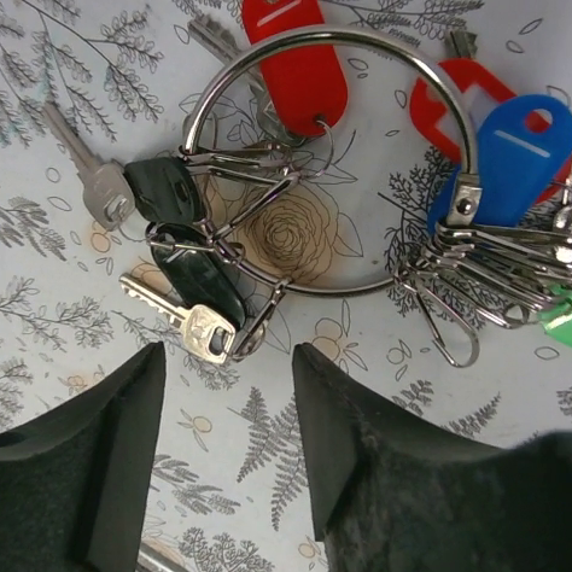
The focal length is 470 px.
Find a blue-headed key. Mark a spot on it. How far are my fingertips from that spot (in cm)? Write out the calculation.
Where the fingertips would meet: pixel (230, 354), depth ≈ 14.9 cm
Blue-headed key: pixel (519, 157), depth ≈ 12.1 cm
Ahead = object depth - fingertip depth = 12.1 - 14.9 = -2.8 cm
Right of the fingertips ≈ 7.5 cm
Down from the fingertips ≈ -5.4 cm
Straight-line distance = √(ahead² + right² + down²) = √((-2.8)² + 7.5² + (-5.4)²) = 9.7 cm
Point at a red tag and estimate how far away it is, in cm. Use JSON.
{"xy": [304, 77], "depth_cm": 13.9}
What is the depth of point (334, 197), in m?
0.153
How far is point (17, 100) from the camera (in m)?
0.181
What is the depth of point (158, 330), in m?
0.194
